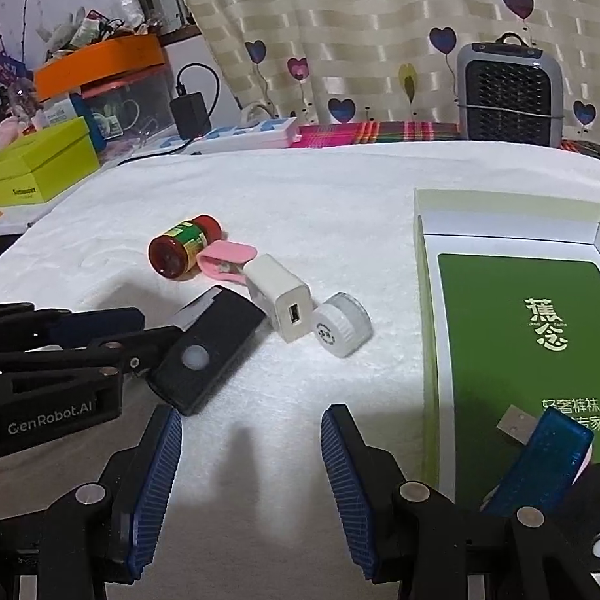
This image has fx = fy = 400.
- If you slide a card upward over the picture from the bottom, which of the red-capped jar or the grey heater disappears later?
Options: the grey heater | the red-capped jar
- the grey heater
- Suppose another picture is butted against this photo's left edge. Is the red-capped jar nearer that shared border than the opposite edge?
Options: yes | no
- yes
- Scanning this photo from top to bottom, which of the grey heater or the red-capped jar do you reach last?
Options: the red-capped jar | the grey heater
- the red-capped jar
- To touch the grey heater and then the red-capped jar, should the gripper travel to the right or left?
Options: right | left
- left
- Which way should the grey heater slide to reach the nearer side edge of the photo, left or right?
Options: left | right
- right
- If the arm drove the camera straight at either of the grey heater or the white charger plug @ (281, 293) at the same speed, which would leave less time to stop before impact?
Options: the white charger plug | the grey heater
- the white charger plug
